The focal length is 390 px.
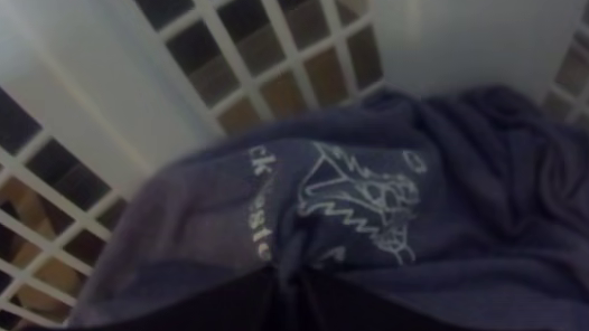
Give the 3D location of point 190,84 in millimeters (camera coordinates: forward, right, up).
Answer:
(133, -37, 29)

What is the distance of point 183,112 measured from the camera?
0.138 m

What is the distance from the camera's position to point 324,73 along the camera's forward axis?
0.538 ft

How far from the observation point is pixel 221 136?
15.6 cm

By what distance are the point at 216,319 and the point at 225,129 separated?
0.104 m

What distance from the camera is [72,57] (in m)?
0.100

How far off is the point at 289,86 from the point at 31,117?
0.333 ft

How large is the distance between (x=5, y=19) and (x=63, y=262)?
10.6 centimetres

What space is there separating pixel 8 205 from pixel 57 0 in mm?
77

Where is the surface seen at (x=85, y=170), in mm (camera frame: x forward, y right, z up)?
(127, -77, -1)

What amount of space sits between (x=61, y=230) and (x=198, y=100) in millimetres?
78

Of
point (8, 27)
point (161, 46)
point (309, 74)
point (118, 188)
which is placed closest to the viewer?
point (8, 27)

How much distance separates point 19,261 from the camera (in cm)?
12.8

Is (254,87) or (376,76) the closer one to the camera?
(254,87)

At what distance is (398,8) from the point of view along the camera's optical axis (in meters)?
0.155

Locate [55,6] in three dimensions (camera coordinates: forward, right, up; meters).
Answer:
(0.087, -0.067, 0.046)

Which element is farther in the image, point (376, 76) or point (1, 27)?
point (376, 76)

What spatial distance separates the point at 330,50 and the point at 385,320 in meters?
0.124

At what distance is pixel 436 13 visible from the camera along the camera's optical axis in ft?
0.512

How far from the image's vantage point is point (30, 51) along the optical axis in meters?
0.090

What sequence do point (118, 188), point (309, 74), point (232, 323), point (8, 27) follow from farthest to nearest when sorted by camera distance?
point (309, 74) > point (118, 188) > point (8, 27) > point (232, 323)

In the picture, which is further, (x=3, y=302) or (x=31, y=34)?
(x=3, y=302)

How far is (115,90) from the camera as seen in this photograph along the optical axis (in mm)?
116
